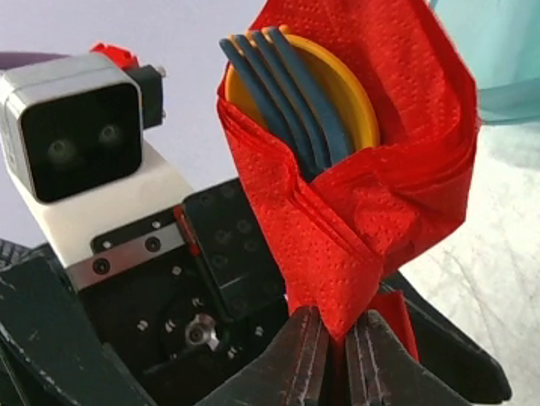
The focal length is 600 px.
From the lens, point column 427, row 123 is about 11.7 cm away.
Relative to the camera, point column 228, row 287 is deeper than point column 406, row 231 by 9.8 cm.
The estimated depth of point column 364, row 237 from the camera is 12.4 cm.
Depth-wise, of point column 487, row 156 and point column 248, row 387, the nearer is point column 248, row 387.
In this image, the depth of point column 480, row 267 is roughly 44.3 cm.
